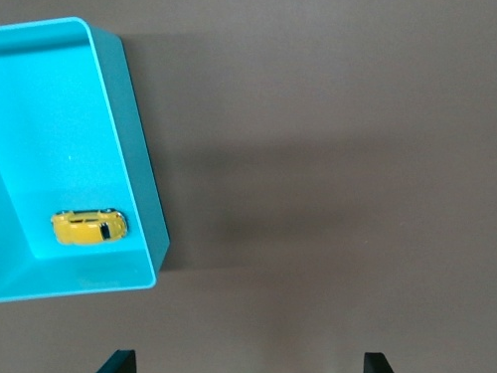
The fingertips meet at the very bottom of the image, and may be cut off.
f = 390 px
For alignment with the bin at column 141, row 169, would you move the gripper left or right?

left

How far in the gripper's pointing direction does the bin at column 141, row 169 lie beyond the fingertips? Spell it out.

thirty-four centimetres

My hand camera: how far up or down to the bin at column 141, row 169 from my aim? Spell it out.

up: nine centimetres

